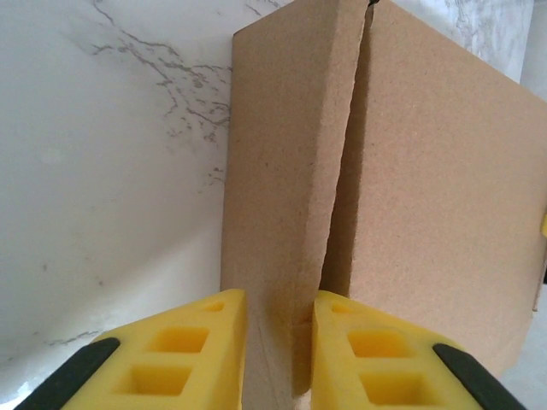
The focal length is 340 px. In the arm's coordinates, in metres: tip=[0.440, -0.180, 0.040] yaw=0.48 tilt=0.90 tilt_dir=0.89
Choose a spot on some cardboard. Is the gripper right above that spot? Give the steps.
Cardboard: pixel (433, 238)
Going straight down, the gripper lands at: (275, 307)
Offset right in the picture ≈ 0.081 m
Offset up in the picture ≈ 0.006 m
Picture right, in the arm's axes = (cos(yaw), sin(yaw)) = (cos(0.48), sin(0.48)) = (0.887, 0.462)
Picture up, in the arm's axes = (-sin(yaw), cos(yaw)) = (-0.462, 0.887)
Move = offset right · picture right + offset up · picture up = 0.081 · (0.887, 0.462) + 0.006 · (-0.462, 0.887) = (0.069, 0.043) m
New position = tip + move = (0.440, -0.180) + (0.069, 0.043) = (0.509, -0.137) m
Length of the move = √(0.069² + 0.043²) = 0.081 m
Lined up (within 0.02 m)? 0.081 ≥ 0.02, so no
